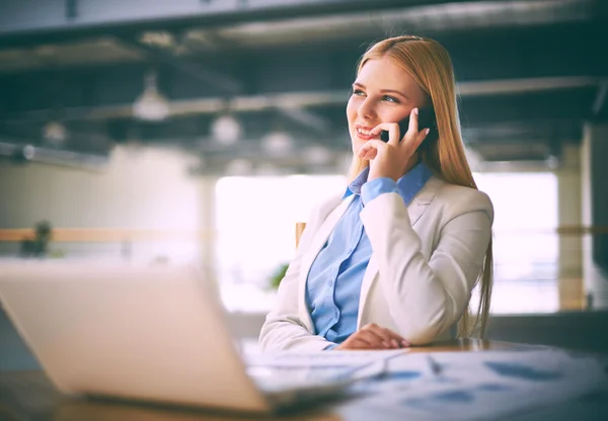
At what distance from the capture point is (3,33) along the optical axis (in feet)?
17.5

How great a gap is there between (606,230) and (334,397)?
267 inches

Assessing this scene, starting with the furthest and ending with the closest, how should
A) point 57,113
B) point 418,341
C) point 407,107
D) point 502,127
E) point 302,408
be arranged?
point 502,127
point 57,113
point 407,107
point 418,341
point 302,408

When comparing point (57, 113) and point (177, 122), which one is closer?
point (57, 113)

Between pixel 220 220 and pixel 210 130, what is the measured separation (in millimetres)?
6981

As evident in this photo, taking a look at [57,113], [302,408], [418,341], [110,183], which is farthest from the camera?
[110,183]

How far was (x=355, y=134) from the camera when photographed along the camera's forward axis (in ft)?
5.10

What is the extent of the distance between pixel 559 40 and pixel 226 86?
4.20m

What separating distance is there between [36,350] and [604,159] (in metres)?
11.8

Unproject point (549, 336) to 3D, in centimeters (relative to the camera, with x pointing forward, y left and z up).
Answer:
(575, -211, -108)

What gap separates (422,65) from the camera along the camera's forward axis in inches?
59.1

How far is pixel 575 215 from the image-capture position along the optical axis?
17375 millimetres

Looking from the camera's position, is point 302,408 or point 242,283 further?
point 242,283

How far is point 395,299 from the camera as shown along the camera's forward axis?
1260 millimetres

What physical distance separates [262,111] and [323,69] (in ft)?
13.7

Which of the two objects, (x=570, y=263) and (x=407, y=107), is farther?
(x=570, y=263)

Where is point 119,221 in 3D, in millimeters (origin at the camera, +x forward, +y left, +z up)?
(17359, 4786, -275)

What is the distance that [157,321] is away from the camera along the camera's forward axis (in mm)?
662

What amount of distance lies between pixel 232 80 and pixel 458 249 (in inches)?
312

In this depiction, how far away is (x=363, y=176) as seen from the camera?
1.61 metres

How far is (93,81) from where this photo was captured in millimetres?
9336

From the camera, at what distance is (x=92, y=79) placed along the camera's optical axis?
9328mm

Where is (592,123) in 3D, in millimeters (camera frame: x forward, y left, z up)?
(11422, -4909, 1475)
